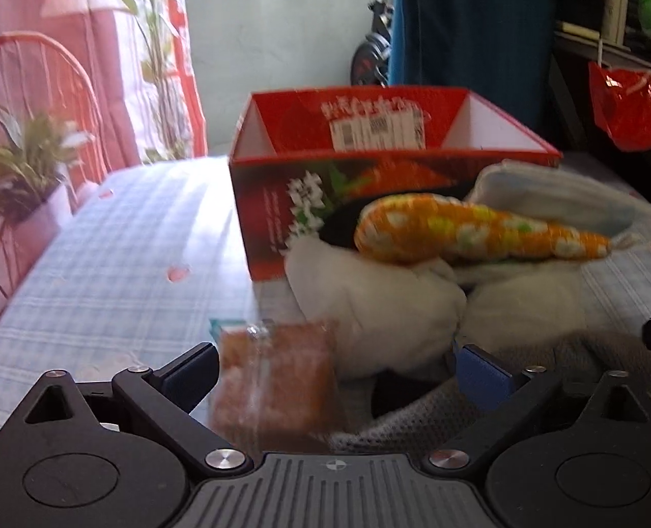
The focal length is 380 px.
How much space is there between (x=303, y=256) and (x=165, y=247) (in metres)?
0.209

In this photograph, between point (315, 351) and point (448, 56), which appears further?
point (448, 56)

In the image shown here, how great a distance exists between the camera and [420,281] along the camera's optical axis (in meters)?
0.260

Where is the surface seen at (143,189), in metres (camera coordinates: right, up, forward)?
(-0.288, 0.116, 0.545)

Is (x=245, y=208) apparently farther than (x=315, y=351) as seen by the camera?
Yes

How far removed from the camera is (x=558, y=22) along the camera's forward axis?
483mm

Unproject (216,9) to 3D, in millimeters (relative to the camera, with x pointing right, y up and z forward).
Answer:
(-587, 1335, 1624)

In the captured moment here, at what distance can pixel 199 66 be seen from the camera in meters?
1.787

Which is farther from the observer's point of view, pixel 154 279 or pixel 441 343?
pixel 154 279

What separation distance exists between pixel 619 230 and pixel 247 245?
31.8 centimetres

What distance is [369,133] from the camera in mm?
504

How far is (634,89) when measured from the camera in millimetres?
372

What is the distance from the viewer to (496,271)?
0.256 m

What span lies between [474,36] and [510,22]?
0.228 feet

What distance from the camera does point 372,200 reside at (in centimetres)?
31.8

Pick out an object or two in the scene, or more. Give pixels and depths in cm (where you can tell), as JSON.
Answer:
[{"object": "grey-white flat pouch", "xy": [557, 198], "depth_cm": 21.3}, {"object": "orange flowered cloth roll", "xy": [476, 229], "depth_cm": 21.5}, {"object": "plant", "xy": [13, 158]}, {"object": "open red cardboard box", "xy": [344, 167], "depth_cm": 29.9}, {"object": "red bag", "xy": [634, 107], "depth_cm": 38.1}]

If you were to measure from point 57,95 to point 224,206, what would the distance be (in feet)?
1.105

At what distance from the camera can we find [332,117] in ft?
1.599
